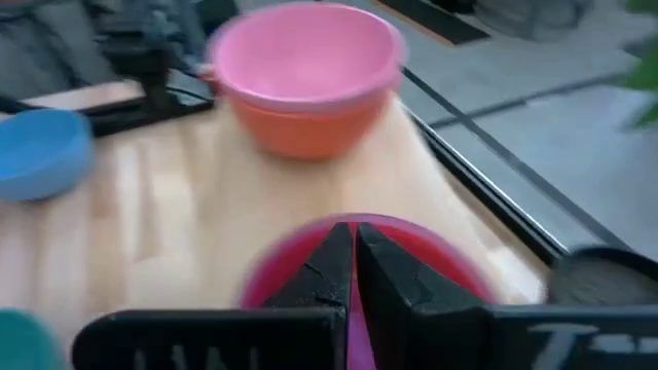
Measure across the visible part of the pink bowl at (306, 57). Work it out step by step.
Physical size: about 14.7 cm
Opposite edges: (210, 57), (403, 57)
Apparent size = 403 - 210 = 193 px
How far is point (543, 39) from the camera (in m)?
2.829
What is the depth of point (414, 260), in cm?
7.8
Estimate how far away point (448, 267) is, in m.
0.162
